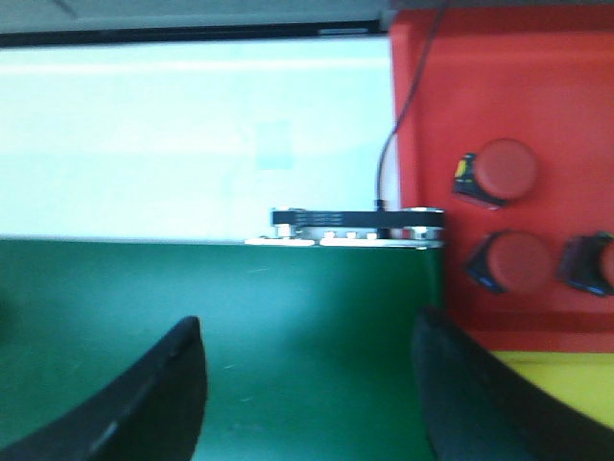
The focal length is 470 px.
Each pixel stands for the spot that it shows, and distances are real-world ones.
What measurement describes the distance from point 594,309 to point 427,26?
24.2 centimetres

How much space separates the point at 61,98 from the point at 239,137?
157 millimetres

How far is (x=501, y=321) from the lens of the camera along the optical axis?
338mm

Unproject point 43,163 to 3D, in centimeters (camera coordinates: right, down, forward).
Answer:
(-21.7, -4.6, 39.8)

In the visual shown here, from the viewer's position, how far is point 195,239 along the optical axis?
1.248 ft

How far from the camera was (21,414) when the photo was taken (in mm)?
310

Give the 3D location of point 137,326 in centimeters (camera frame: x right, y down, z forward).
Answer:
(-10.7, 6.9, 30.7)

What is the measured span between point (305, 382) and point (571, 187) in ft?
0.80

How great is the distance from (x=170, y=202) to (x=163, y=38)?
0.14 m

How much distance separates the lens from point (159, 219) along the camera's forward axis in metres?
0.38

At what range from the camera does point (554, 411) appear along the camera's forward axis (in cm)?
7.1

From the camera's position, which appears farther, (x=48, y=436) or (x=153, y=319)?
(x=153, y=319)

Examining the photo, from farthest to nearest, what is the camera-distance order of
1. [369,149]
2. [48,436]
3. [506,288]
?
[369,149], [506,288], [48,436]

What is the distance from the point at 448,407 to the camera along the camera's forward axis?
91 millimetres

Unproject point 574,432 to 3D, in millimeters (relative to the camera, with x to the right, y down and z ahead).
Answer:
(37, 29, 64)

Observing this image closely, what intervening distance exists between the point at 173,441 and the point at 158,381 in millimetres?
14

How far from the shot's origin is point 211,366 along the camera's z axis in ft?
0.99

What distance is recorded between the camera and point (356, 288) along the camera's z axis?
29.6cm

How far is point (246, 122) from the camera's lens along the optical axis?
38.6 cm

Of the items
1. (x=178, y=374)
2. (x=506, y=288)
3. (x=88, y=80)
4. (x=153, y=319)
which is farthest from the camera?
(x=88, y=80)

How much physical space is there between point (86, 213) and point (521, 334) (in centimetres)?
34.2

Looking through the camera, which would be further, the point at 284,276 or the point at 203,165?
the point at 203,165
